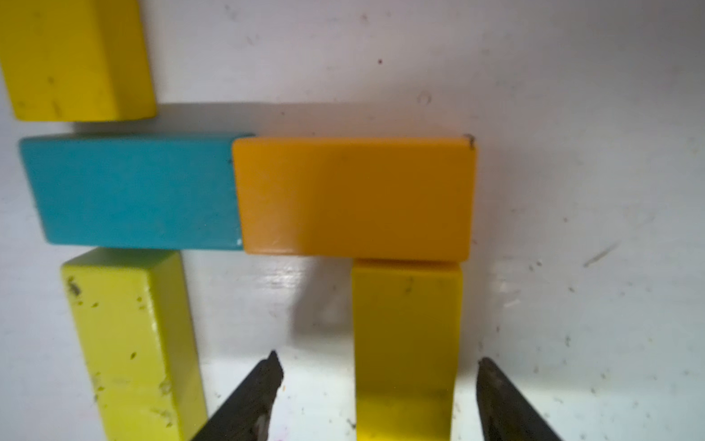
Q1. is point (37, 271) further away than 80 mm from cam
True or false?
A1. True.

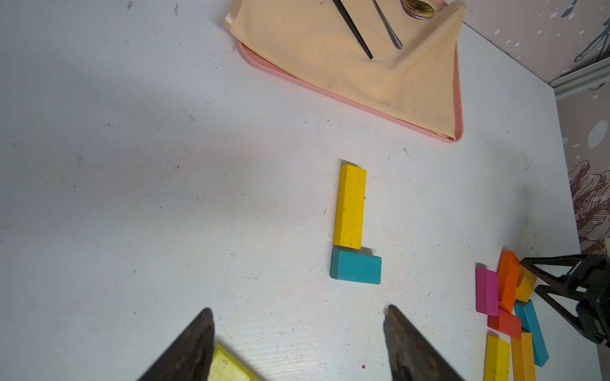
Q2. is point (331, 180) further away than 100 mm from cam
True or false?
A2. True.

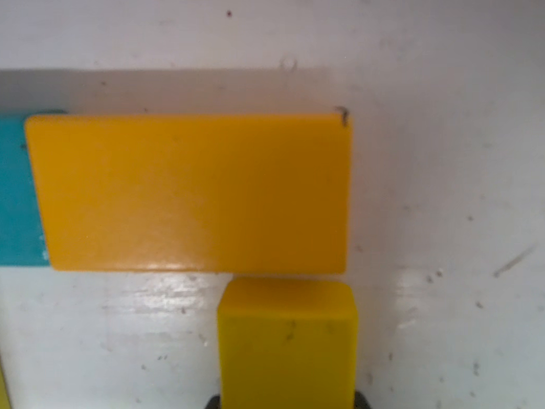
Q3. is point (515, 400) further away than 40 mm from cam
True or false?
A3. True.

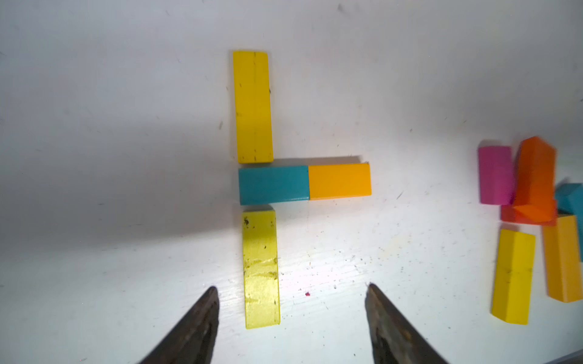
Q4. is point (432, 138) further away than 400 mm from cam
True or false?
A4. False.

